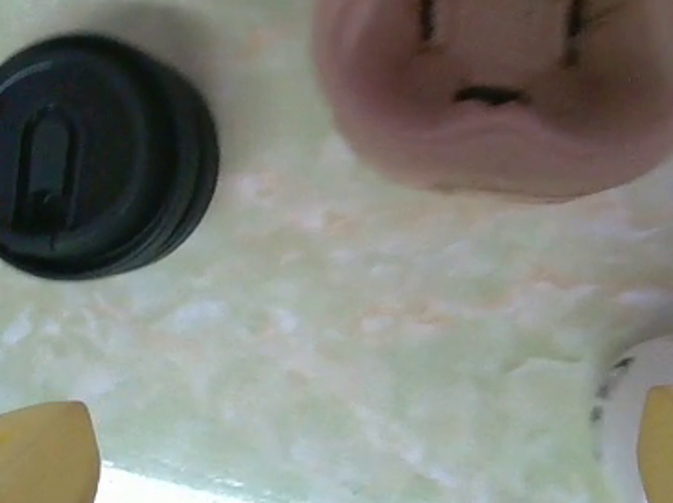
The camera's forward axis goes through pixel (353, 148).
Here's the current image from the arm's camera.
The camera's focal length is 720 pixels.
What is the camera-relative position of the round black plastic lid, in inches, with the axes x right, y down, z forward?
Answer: (-3.6, 0.1, 9.6)
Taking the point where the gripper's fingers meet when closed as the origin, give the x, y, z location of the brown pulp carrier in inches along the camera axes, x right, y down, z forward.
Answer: (1.9, -2.8, 5.2)
